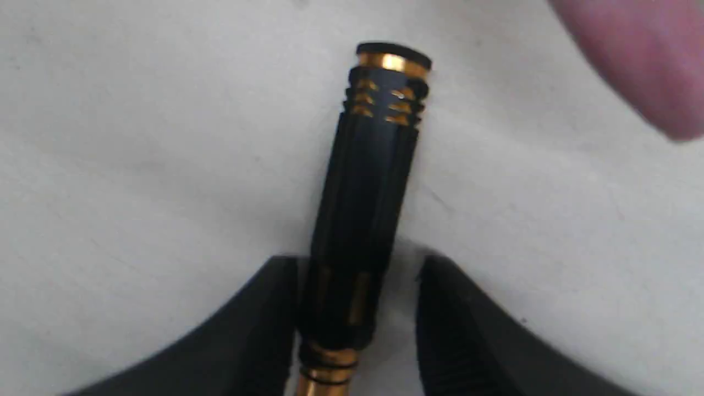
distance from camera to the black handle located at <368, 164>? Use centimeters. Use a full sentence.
The black handle located at <368, 164> sits 10.3 cm from the camera.
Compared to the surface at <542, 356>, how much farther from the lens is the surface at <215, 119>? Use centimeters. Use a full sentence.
Along the optical axis, the surface at <215, 119> lies beyond the surface at <542, 356> by 4.5 cm.
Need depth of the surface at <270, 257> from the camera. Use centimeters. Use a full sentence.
The surface at <270, 257> lies at roughly 12.1 cm from the camera.
